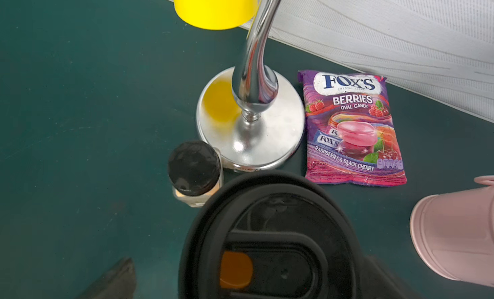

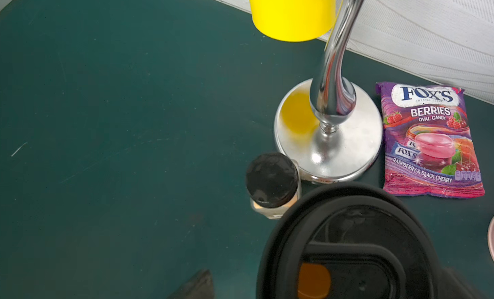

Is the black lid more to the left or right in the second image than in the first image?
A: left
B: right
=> B: right
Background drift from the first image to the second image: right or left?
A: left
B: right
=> B: right
